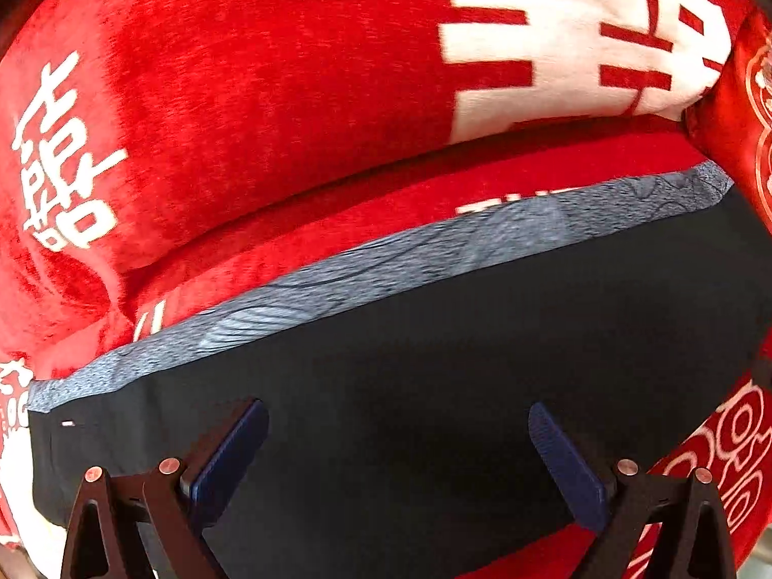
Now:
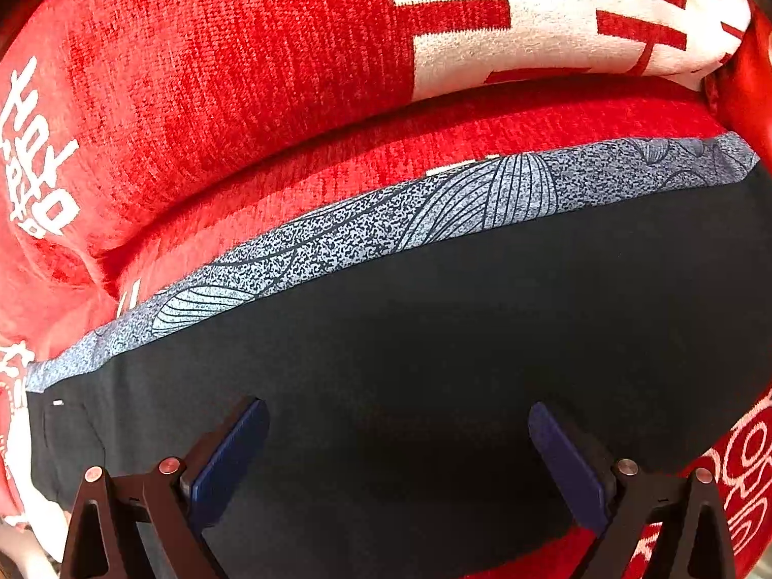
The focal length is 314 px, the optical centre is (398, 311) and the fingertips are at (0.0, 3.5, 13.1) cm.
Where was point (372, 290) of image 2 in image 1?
[426, 309]
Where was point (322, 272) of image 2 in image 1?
[384, 295]
